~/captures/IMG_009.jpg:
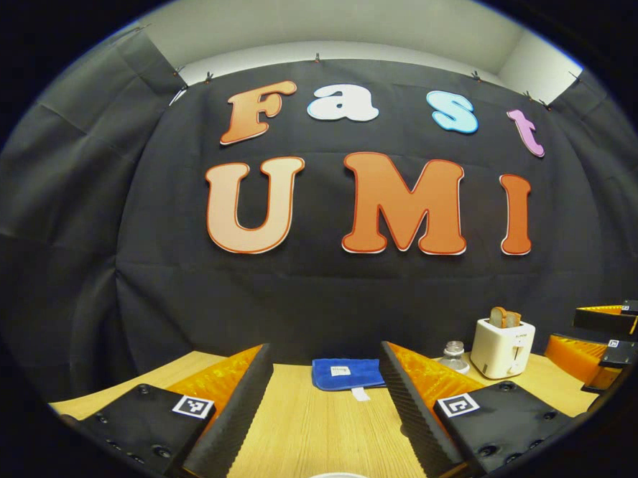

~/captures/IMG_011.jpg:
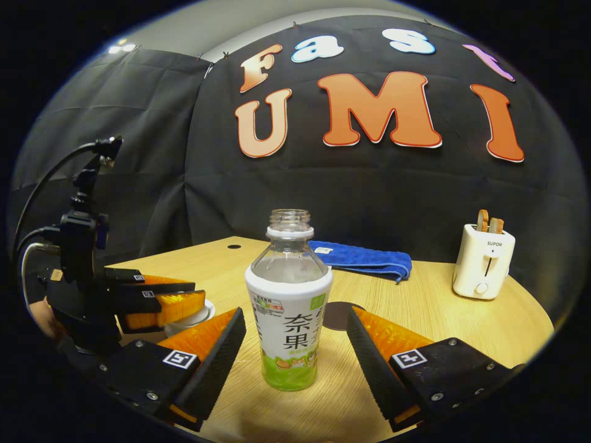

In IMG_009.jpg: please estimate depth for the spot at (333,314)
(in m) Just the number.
0.597
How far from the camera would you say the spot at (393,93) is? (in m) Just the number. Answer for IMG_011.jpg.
0.404
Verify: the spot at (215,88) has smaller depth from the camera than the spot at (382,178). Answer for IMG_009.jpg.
no
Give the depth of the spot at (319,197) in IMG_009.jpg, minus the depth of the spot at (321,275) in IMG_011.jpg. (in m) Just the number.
0.519
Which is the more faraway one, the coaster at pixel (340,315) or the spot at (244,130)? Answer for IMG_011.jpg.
spot at (244,130)
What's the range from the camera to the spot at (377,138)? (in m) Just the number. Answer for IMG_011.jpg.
0.471
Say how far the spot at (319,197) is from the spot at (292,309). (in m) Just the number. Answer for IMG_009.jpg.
0.362
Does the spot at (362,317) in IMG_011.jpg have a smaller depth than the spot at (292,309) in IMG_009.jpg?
yes
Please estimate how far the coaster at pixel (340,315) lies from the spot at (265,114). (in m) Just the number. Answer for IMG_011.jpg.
0.749
